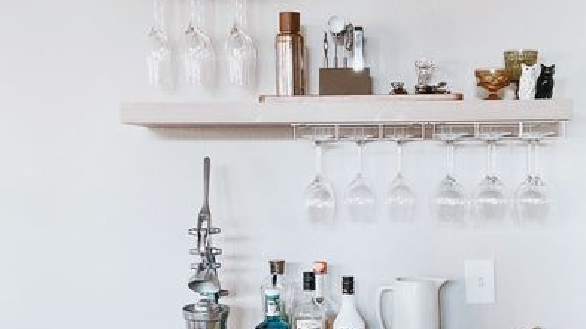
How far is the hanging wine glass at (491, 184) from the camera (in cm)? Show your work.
Edge pixels: (490, 137), (490, 221)
Physical span across the line of sight ≈ 24.6 cm
Span in pixels = 221 - 137 = 84 px
Focal length ≈ 870 px
Depth = focal length * physical span / span in pixels = 870 * 24.6 / 84 = 254.8 cm
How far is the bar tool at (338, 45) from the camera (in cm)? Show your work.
Edge pixels: (337, 16), (337, 68)
Physical span across the line of sight ≈ 14.3 cm
Span in pixels = 68 - 16 = 52 px
Depth = focal length * physical span / span in pixels = 870 * 14.3 / 52 = 239.2 cm
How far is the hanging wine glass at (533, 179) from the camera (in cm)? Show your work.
Edge pixels: (531, 136), (531, 221)
Physical span across the line of sight ≈ 24.9 cm
Span in pixels = 221 - 136 = 85 px
Depth = focal length * physical span / span in pixels = 870 * 24.9 / 85 = 254.9 cm
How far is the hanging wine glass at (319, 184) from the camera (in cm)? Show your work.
Edge pixels: (320, 140), (320, 225)
Physical span across the line of sight ≈ 24.5 cm
Span in pixels = 225 - 140 = 85 px
Depth = focal length * physical span / span in pixels = 870 * 24.5 / 85 = 250.8 cm
